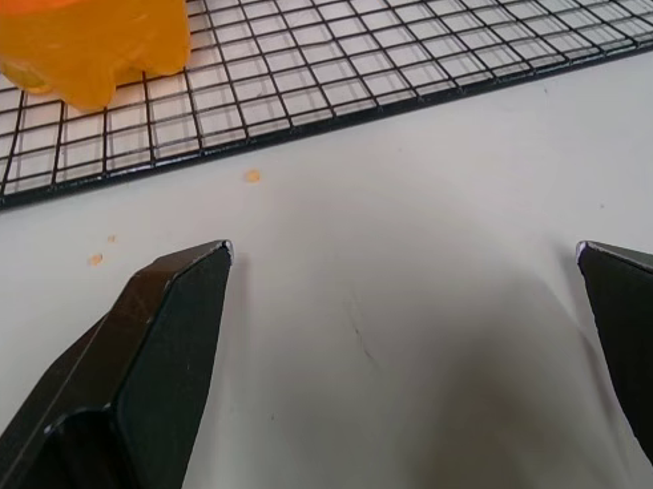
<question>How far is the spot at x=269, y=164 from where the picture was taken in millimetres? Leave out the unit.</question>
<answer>146</answer>
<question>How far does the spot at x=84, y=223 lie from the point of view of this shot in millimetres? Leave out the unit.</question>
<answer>139</answer>
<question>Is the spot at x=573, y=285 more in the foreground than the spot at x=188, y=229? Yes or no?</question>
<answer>Yes</answer>
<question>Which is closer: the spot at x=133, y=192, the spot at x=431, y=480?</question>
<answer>spot at x=431, y=480</answer>
